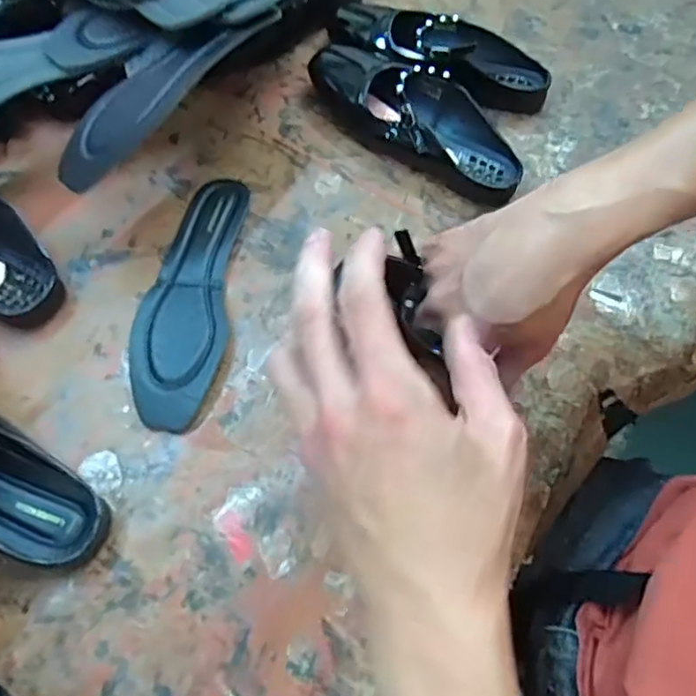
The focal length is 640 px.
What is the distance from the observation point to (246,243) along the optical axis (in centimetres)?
55.6

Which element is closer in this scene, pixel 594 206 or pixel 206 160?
pixel 594 206

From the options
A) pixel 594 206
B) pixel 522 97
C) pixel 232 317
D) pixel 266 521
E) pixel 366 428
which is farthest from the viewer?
pixel 522 97

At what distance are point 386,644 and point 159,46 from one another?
481 millimetres

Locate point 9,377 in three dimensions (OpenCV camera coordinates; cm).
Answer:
(-25.8, 1.9, 51.1)

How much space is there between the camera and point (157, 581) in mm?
454

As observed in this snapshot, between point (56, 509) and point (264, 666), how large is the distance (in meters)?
0.172

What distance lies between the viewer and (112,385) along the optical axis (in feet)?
1.668

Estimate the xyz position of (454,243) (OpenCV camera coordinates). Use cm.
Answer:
(6.5, -6.4, 37.8)

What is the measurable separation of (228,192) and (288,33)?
0.658 ft

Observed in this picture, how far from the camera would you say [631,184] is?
0.335m

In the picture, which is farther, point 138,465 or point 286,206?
point 286,206

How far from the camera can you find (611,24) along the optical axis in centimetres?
65.1

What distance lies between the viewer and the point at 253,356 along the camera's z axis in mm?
513

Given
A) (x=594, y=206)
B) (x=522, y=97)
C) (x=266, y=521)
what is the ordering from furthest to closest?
1. (x=522, y=97)
2. (x=266, y=521)
3. (x=594, y=206)

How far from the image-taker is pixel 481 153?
55.9 cm

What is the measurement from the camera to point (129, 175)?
0.597 meters

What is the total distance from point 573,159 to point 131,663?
52.0cm

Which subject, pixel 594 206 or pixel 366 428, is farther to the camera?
pixel 594 206

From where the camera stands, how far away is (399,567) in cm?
24.6

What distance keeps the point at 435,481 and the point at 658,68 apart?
58.4 cm

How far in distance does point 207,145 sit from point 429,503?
471mm

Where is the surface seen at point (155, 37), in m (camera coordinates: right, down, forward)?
(-0.162, -0.263, 0.516)
